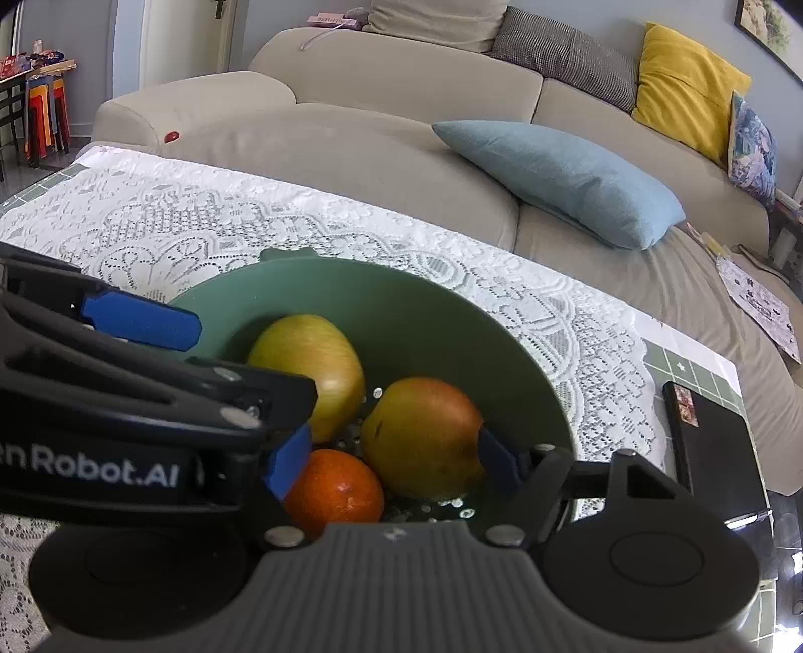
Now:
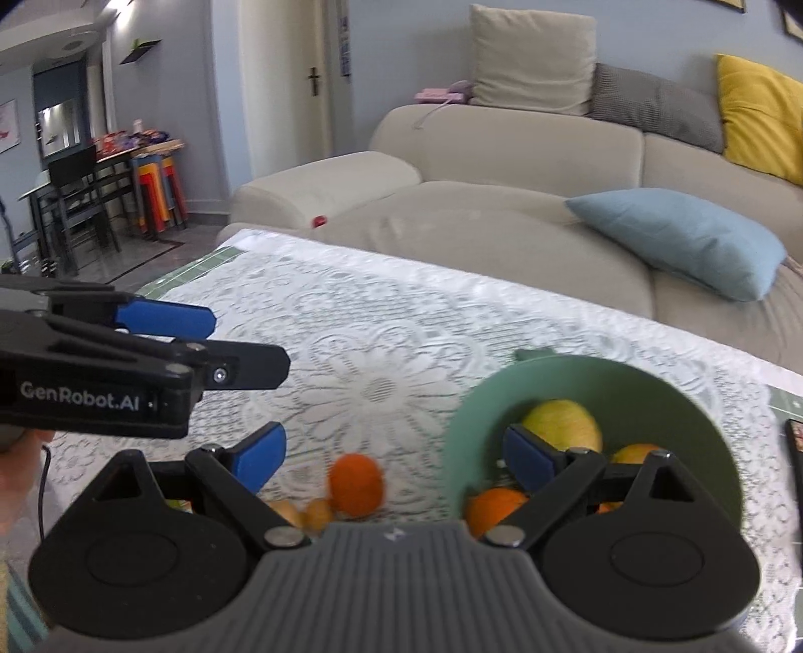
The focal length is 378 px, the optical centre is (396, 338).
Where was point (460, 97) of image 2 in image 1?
[354, 23]
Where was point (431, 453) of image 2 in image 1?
hidden
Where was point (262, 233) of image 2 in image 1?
[109, 149]
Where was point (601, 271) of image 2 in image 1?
[456, 196]
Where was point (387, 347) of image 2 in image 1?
[175, 258]
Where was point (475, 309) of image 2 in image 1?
[287, 220]
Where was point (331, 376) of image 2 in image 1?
hidden
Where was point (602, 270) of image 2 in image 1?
[457, 195]
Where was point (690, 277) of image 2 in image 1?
[564, 215]
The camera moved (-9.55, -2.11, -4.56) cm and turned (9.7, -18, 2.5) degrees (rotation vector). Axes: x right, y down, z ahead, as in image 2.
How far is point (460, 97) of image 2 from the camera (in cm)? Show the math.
In image 1: (354, 23)
Lens distortion: too large to triangulate
Estimated depth ≈ 116.4 cm
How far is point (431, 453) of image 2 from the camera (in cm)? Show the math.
In image 1: hidden, so can't triangulate
Estimated depth ≈ 29.0 cm
